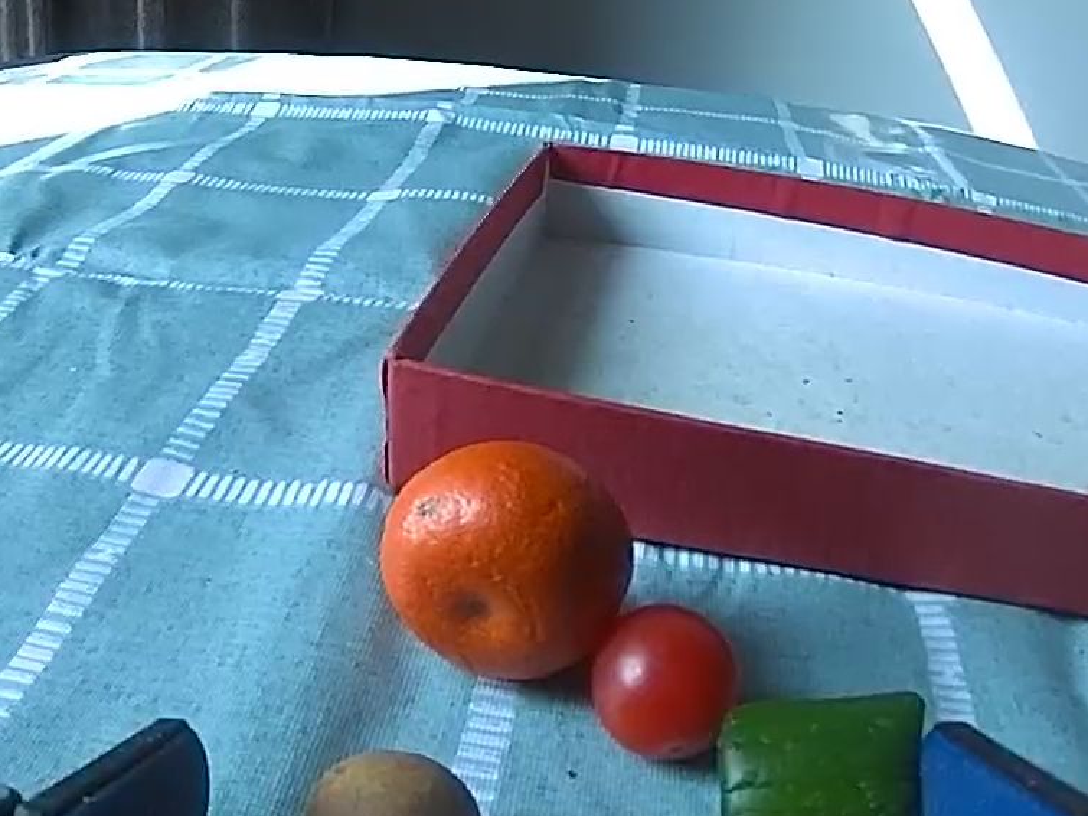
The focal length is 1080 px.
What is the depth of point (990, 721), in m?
0.198
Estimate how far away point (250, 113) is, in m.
0.505
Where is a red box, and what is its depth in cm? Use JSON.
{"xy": [797, 372], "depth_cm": 31.1}
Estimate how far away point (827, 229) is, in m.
0.376
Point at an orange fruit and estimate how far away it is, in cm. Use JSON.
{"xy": [502, 554], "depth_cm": 17.9}
